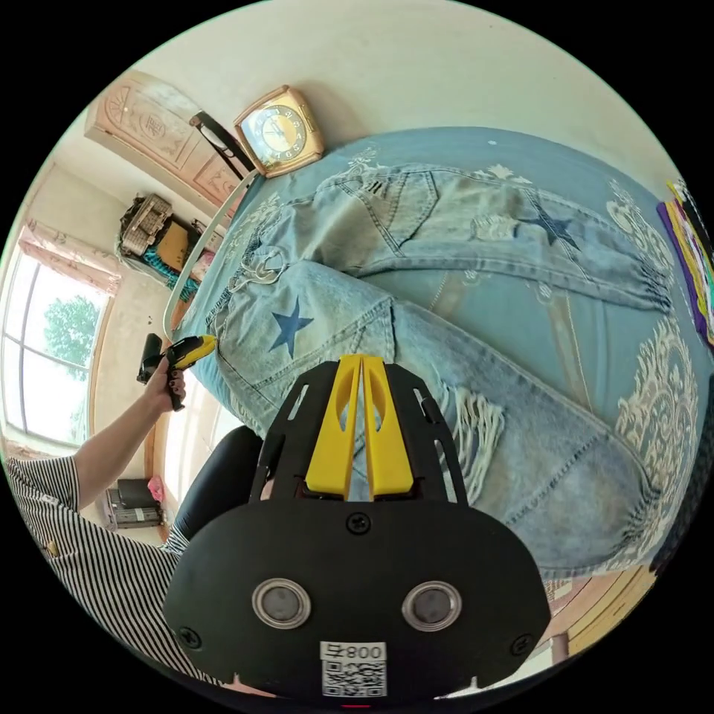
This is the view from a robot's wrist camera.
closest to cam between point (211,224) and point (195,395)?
Point (211,224) is nearer.
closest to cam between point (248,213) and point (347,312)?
Point (347,312) is nearer.
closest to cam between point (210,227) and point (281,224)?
Point (281,224) is nearer.
